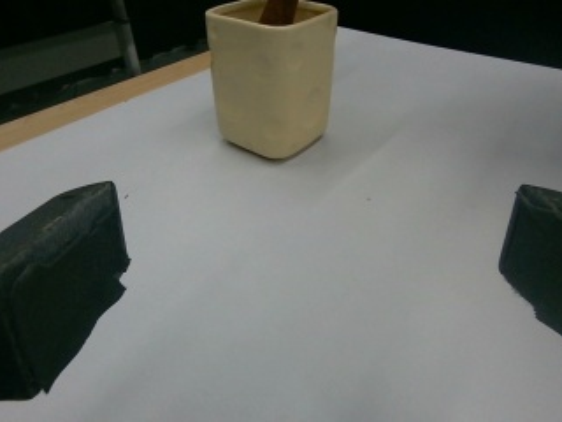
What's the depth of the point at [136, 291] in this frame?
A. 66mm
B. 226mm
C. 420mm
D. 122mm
B
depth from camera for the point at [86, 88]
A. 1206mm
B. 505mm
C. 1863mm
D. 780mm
C
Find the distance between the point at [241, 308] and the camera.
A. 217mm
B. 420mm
A
